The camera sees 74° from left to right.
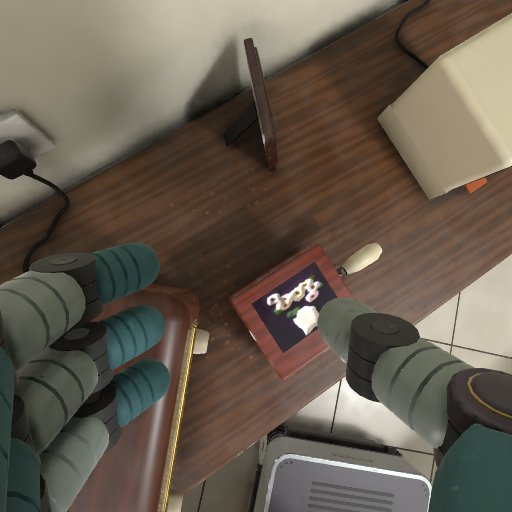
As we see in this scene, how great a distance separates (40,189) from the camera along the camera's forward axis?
50.9 cm

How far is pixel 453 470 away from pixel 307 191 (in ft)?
1.660

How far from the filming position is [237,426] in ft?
1.737

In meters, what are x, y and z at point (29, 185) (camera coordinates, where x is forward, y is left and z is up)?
(0.483, 0.320, 0.099)

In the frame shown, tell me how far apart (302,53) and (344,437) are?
1.272 meters

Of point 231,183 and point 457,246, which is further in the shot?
point 457,246

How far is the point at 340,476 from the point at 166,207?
1.002 m

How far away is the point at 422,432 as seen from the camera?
0.131 meters

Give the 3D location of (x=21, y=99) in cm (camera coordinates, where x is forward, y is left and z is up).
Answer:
(34.0, 23.3, 15.5)

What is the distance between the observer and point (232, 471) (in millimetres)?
1287

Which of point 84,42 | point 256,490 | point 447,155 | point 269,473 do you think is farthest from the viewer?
point 256,490

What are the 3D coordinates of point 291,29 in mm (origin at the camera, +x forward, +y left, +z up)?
(512, -53, 339)

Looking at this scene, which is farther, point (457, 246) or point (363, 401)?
point (363, 401)

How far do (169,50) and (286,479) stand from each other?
113.6cm

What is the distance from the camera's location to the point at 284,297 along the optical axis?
44.2 centimetres

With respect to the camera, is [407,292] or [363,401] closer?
[407,292]

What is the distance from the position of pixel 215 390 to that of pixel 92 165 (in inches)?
15.69

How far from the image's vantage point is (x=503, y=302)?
4.840 ft

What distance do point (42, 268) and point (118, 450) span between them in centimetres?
21.4

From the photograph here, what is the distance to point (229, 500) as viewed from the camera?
127.7 centimetres

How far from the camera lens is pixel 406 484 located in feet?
3.546

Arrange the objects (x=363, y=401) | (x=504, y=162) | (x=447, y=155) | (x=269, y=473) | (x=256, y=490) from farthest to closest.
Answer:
(x=363, y=401) → (x=256, y=490) → (x=269, y=473) → (x=447, y=155) → (x=504, y=162)

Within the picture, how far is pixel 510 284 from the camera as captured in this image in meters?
1.486
